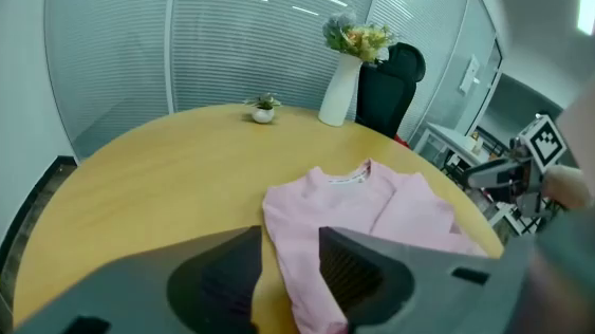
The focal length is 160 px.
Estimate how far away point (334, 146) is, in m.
0.412
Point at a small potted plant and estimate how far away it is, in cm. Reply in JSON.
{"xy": [265, 103], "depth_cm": 39.7}
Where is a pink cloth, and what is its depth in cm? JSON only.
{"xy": [379, 202], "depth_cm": 26.2}
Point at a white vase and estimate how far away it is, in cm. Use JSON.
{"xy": [335, 105], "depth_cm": 50.3}
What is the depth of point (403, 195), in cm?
28.4
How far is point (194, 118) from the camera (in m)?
0.367
